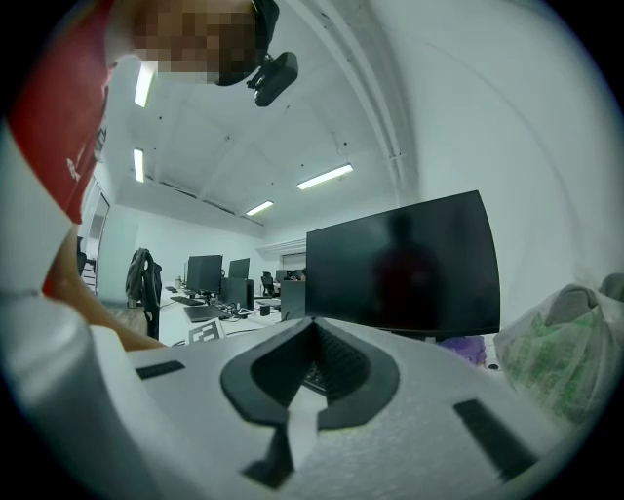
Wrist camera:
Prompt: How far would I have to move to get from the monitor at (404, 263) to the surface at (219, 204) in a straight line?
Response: ~5.36 m

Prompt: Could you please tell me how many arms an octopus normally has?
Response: An octopus normally has eight arms.

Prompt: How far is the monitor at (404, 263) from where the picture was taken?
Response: ~0.39 m

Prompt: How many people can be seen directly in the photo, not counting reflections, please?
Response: One person is partly visible, at the left side of the photo.

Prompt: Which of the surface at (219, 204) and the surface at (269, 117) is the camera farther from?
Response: the surface at (219, 204)

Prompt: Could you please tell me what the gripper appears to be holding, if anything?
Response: The gripper doesn't appear to be clearly holding any object.

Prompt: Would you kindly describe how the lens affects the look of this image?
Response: Wide fisheye distortion with dark corners.

